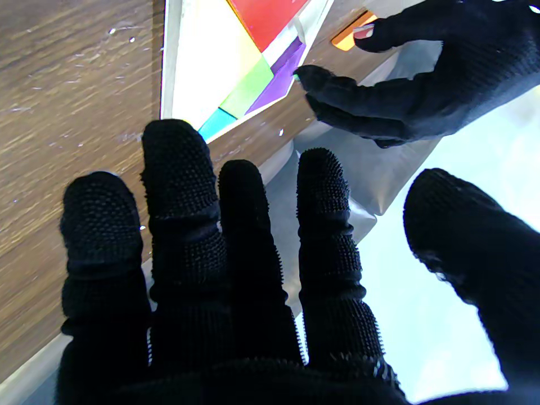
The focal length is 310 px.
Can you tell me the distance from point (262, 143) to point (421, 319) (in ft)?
1.442

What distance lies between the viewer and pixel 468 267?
0.226 ft

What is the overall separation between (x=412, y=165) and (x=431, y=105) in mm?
581

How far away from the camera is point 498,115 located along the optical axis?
80.8cm

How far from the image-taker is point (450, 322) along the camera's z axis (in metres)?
0.598

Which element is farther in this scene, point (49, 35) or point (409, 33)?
point (409, 33)

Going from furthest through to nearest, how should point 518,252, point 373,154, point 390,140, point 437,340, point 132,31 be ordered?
point 373,154 > point 437,340 > point 390,140 > point 132,31 > point 518,252

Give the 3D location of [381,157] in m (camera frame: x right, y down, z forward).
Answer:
(0.250, -0.103, 0.724)

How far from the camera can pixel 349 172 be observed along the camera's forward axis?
68.5 centimetres

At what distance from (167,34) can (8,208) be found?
5.17 inches

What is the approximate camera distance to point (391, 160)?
2.384 feet

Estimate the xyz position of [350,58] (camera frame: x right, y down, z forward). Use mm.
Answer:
(123, -223, 486)

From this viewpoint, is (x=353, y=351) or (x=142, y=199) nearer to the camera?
(x=353, y=351)

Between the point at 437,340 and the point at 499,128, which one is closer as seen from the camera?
the point at 437,340

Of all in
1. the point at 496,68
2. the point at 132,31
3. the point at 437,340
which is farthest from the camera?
the point at 437,340

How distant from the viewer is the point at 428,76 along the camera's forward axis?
7.99 inches

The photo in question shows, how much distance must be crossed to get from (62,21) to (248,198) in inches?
3.96

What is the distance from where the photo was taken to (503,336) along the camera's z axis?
0.062m

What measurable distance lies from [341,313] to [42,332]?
38.5cm

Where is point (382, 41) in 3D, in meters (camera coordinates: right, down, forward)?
(0.078, -0.112, 0.221)

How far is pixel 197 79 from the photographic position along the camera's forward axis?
192 millimetres

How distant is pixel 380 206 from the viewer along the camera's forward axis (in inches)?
26.34

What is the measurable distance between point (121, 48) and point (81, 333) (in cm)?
13.1
